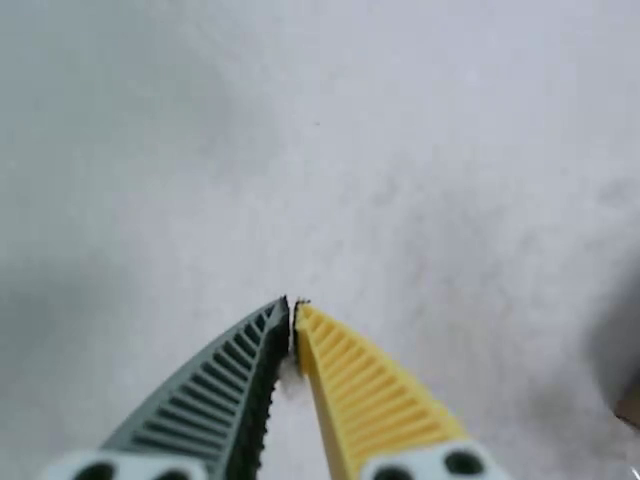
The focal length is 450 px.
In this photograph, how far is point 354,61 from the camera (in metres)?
0.197

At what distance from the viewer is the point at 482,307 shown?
8.04 inches

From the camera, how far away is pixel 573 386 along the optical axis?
208mm

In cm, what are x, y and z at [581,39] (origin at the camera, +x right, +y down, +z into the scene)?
(11.7, -9.1, 20.3)

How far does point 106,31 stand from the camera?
0.190m

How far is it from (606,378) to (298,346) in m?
0.167

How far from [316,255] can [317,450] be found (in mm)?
87

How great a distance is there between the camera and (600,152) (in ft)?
0.673

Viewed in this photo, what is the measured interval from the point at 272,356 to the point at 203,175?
0.354 feet

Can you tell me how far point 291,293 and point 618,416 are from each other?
0.530ft

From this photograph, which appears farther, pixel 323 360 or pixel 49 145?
pixel 49 145

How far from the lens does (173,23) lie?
0.629 ft

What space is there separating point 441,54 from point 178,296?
0.512 ft

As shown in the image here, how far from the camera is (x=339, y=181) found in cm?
19.8

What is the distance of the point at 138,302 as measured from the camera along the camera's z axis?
0.195m

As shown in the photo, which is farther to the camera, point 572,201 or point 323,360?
point 572,201

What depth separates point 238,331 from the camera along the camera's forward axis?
11.4cm

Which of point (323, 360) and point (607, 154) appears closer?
point (323, 360)

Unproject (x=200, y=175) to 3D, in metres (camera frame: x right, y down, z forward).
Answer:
(-0.052, -0.028, 0.194)

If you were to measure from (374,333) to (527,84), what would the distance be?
0.428 ft

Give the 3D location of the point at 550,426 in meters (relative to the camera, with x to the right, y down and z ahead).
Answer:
(0.105, 0.085, 0.208)
